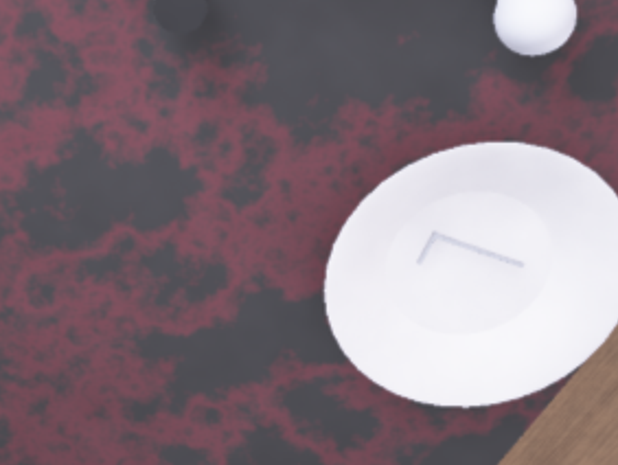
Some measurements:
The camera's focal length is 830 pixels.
Prompt: Is distance camera to the hex key seen at x=467, y=246 smaller than 90 centimetres?
A: Yes
B: No
Response: A

Prompt: Guess how far the plate seen at x=470, y=297 is from the lens.
A: 185 centimetres
B: 46 centimetres
C: 23 centimetres
D: 92 centimetres
Response: B

Prompt: From the camera, how far is the surface at x=323, y=95?
A: 86 centimetres
B: 40 centimetres
Response: B

Prompt: please estimate depth for the surface at x=586, y=134
A: 25 centimetres
B: 9 centimetres
C: 42 centimetres
D: 15 centimetres
Response: C

Prompt: From this vantage point, how far off is the surface at x=115, y=433?
A: 48 centimetres
B: 26 centimetres
C: 14 centimetres
Response: A

Prompt: Checking: how far is the surface at x=502, y=237 from my camera right now?
A: 44 centimetres
B: 29 centimetres
Response: A

